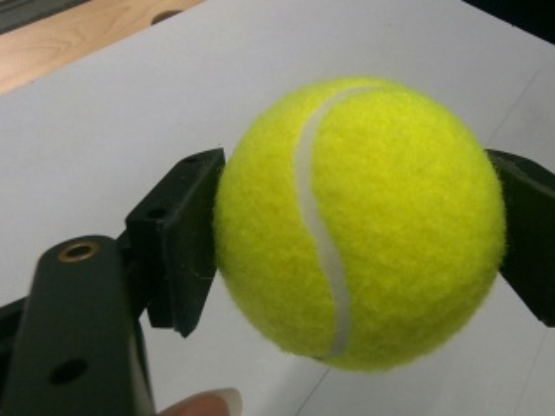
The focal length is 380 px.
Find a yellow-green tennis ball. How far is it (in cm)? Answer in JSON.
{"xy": [359, 205], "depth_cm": 7.1}
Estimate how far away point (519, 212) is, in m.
0.093
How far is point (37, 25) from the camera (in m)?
0.357
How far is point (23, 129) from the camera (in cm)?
25.6
